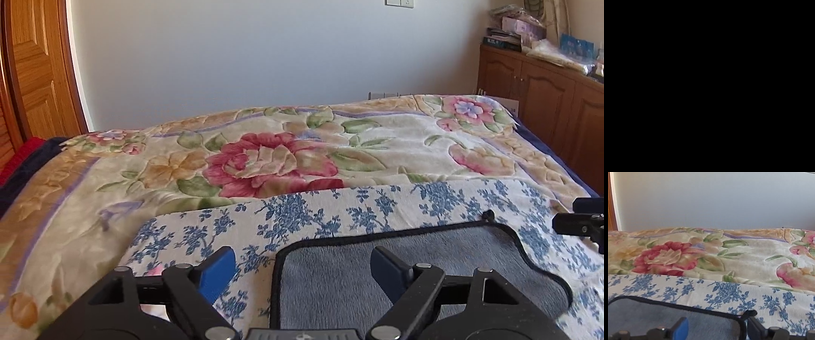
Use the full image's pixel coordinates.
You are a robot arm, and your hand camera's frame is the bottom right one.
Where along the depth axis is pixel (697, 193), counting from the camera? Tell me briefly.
Pixel (697, 193) sits 58.9 in from the camera.
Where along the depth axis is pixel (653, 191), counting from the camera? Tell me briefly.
Pixel (653, 191) sits 62.3 in from the camera.
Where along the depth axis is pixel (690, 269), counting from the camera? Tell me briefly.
Pixel (690, 269) sits 20.8 in from the camera.
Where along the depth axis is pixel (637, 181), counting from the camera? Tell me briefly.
Pixel (637, 181) sits 61.9 in from the camera.
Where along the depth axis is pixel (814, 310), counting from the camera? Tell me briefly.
Pixel (814, 310) sits 11.6 in from the camera.
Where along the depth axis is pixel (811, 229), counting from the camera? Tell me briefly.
Pixel (811, 229) sits 52.8 in from the camera.
